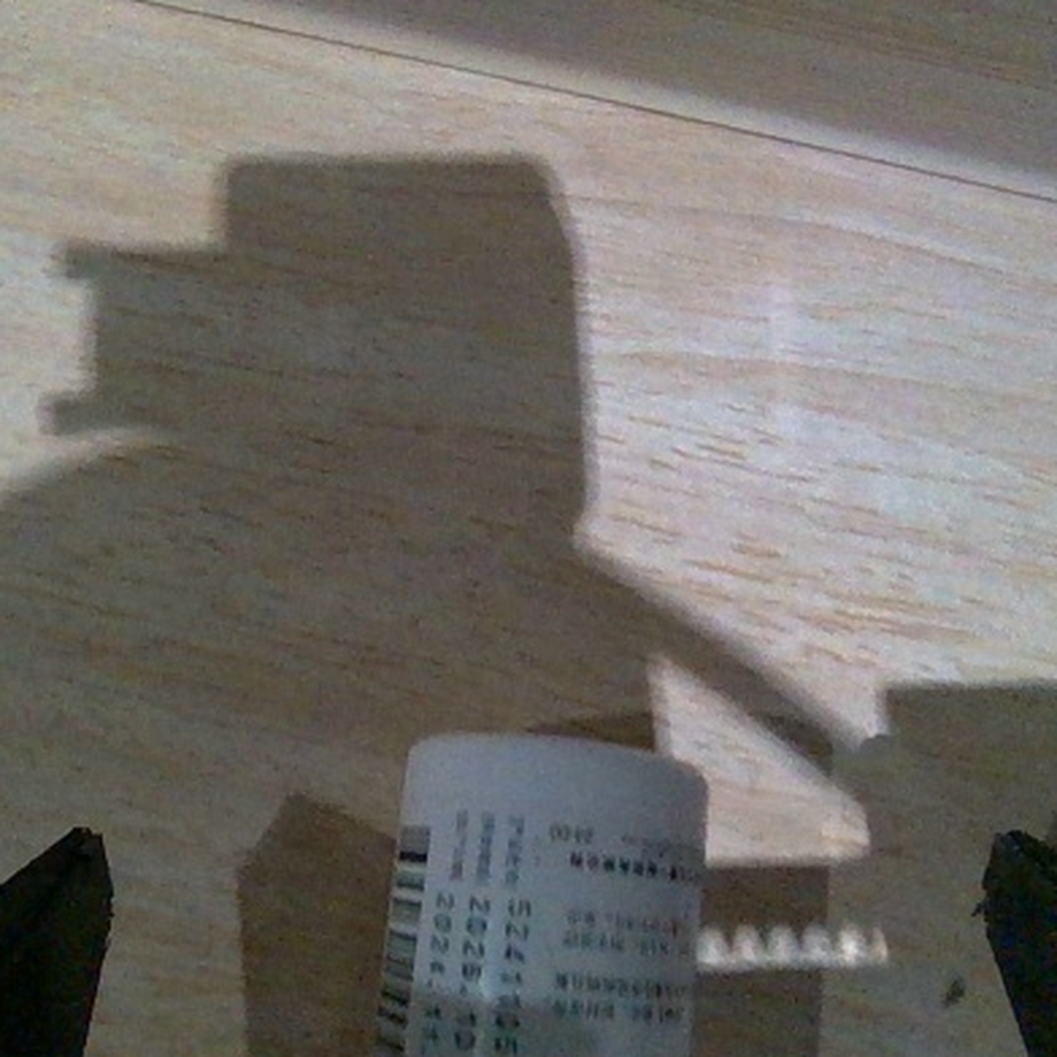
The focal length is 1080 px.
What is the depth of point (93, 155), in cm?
14.4
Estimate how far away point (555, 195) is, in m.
0.15
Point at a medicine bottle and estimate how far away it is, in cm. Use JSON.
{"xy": [536, 1025], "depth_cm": 9.1}
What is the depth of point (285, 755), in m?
0.12
